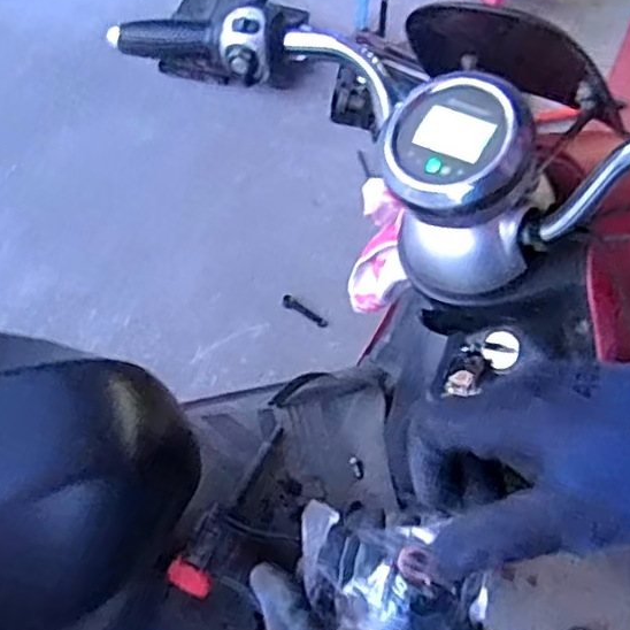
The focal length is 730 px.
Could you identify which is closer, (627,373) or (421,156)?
(627,373)

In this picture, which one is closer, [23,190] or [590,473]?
[590,473]

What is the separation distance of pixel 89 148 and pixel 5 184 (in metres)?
0.196

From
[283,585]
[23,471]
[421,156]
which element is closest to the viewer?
[283,585]

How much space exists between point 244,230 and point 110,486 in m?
1.007

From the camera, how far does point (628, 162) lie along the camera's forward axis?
0.510 metres

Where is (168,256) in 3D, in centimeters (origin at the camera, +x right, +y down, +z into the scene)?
(-30.9, -12.2, 152.9)

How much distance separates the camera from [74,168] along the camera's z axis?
1596mm

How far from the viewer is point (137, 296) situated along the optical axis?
4.854ft

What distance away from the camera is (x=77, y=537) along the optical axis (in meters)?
0.629

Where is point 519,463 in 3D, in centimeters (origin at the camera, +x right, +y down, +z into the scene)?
(8.1, 6.0, 29.4)

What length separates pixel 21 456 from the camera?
631 mm

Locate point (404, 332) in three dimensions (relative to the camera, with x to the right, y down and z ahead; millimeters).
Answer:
(140, 28, 1157)

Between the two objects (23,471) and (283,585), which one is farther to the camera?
(23,471)

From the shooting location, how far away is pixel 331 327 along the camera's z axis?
1496 mm

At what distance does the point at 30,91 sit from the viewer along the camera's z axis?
5.535ft

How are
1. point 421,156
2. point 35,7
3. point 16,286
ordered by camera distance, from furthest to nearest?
point 35,7
point 16,286
point 421,156

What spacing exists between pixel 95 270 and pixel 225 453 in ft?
2.056

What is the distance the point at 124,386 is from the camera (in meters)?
0.697

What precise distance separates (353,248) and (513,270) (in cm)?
102.3

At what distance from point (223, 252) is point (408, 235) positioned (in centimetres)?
96.3

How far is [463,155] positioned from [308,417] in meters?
0.668

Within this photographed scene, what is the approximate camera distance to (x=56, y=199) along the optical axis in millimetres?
1555
